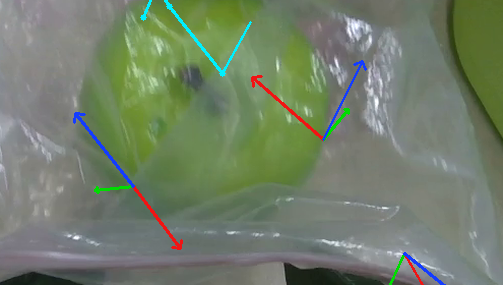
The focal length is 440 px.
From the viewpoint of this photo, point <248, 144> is 13.7 centimeters away.
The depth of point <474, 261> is 22.9 centimeters.
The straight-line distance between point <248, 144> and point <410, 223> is 11.5 centimeters.
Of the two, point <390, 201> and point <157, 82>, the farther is point <390, 201>.
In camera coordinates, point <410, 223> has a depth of 21.7 centimeters.
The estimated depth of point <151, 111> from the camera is 13.1 centimeters.
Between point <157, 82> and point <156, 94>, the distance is 0.4 centimeters.
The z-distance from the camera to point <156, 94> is 13.1 centimeters.
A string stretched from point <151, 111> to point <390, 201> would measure 13.0 centimeters.
